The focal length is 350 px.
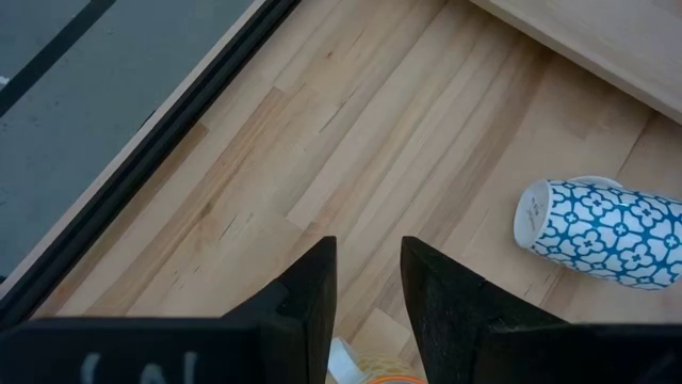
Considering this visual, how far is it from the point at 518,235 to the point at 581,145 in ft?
0.423

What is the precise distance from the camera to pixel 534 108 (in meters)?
0.369

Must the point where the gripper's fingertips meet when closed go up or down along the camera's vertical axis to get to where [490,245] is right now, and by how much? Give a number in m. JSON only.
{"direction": "down", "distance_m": 0.031}

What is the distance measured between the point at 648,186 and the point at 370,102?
0.304 metres

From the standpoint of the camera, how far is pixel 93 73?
4.094 feet

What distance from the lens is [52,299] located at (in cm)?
31.4

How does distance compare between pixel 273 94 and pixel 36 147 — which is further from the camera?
pixel 36 147

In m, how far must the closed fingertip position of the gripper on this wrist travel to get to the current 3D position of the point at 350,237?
0.228

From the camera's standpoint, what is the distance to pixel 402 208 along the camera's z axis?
1.127 ft

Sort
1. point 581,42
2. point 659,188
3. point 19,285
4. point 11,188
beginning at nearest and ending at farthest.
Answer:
point 19,285
point 581,42
point 659,188
point 11,188

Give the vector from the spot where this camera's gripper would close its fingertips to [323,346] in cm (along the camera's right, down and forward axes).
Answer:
(-1.5, 1.5, -3.2)

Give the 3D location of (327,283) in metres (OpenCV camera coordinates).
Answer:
(-0.004, 0.020, 0.080)

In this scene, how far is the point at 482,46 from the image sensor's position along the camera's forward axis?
1.247 feet

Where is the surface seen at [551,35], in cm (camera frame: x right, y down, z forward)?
(20.4, -15.6, 33.5)

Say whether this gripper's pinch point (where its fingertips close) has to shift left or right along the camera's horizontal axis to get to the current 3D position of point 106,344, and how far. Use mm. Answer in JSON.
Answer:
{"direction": "left", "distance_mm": 34}

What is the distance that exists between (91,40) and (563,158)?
5.189 ft

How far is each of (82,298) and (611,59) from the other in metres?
0.551

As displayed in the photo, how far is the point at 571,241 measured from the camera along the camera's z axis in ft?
0.910

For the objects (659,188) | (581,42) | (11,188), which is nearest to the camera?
(581,42)

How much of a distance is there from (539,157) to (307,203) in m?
0.246

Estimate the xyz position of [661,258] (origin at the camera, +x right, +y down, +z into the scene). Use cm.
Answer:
(24.4, 4.9, 26.3)

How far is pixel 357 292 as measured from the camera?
0.327 m

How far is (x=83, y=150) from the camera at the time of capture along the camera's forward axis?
119.3 cm

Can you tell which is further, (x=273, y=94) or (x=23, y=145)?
(x=23, y=145)

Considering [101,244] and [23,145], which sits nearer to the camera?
[101,244]

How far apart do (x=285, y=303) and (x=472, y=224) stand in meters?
0.312

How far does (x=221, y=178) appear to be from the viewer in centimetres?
34.2
